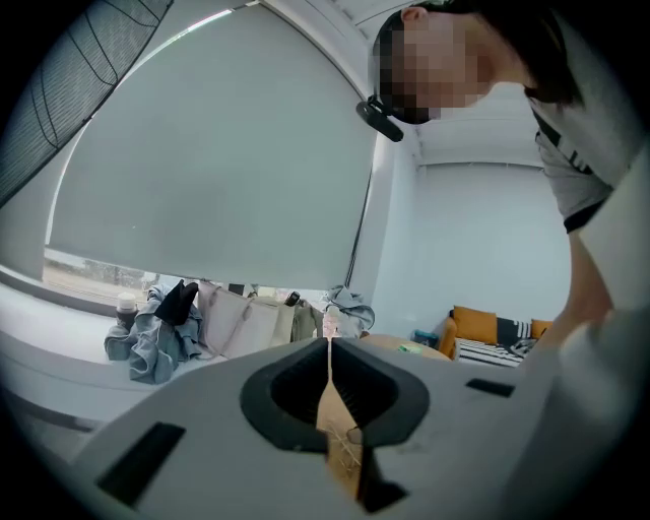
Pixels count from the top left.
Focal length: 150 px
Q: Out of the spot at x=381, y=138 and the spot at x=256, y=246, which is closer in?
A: spot at x=256, y=246
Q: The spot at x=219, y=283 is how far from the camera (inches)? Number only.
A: 23.3
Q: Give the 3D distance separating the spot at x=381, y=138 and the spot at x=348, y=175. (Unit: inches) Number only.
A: 33.7
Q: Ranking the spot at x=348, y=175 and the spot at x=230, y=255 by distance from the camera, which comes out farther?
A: spot at x=348, y=175
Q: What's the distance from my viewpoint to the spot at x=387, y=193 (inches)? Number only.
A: 50.3
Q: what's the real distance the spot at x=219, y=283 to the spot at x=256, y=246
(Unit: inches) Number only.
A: 9.6
